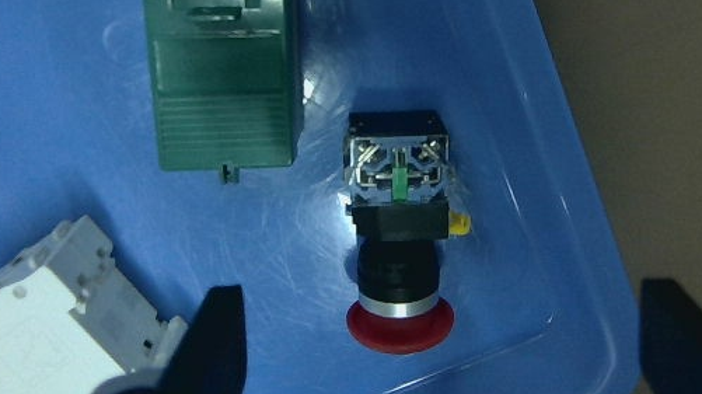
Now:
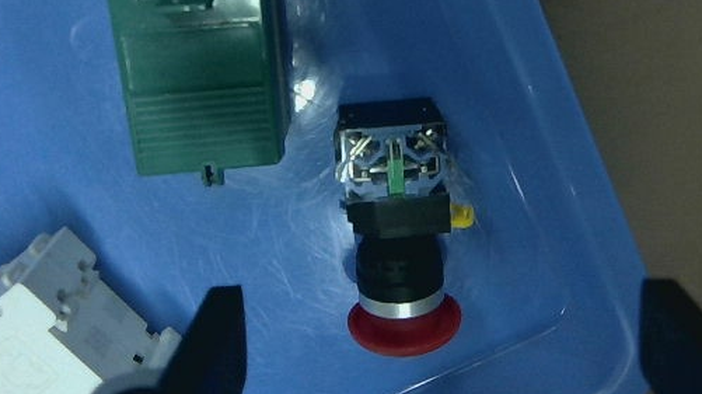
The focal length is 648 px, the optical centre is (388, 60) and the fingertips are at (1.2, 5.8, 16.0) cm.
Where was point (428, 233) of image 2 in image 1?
[427, 238]
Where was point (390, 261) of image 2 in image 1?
[389, 263]
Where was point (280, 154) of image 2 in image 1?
[293, 157]
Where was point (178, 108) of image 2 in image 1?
[201, 110]
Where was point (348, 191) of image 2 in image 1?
[354, 195]
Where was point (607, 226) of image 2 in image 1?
[594, 241]
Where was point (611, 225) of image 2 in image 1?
[598, 240]
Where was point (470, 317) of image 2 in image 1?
[462, 320]
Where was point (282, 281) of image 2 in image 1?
[286, 277]
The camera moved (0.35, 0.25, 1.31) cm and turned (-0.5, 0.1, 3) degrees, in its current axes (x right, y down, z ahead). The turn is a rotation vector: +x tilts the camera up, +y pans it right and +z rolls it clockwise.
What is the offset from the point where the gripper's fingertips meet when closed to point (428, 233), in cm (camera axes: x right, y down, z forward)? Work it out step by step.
Match in image 1: (427, 238)
Lens distortion: small
Corrected for the turn = (427, 238) rotated by (0.5, -0.1, -3) degrees = (435, 230)
Parallax in x = 435 - 428 = 7 px, too small to triangulate
Depth ≈ 19.7 cm
Right of the camera = (x - centre x) · depth / focal length = (428 - 388) · 19.7 / 648 = 1.2 cm
Down from the camera = (y - centre y) · depth / focal length = (233 - 60) · 19.7 / 648 = 5.3 cm
Offset = (right, down, depth) - fingertips = (1.2, 5.3, 19.7) - (1.2, 5.8, 16.0) = (0.0, -0.5, 3.7) cm
Is that point where the fingertips would close? no
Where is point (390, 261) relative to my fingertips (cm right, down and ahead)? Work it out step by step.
Match in image 1: (389, 263)
Lens distortion: small
Corrected for the turn = (389, 263) rotated by (0.5, -0.1, -3) degrees = (398, 257)
Parallax in x = 398 - 390 = 8 px, too small to triangulate
Depth ≈ 19.6 cm
Right of the camera = (x - centre x) · depth / focal length = (390 - 388) · 19.6 / 648 = 0.1 cm
Down from the camera = (y - centre y) · depth / focal length = (261 - 60) · 19.6 / 648 = 6.1 cm
Offset = (right, down, depth) - fingertips = (0.1, 6.1, 19.6) - (1.2, 5.8, 16.0) = (-1.1, 0.3, 3.6) cm
Is that point where the fingertips would close? no
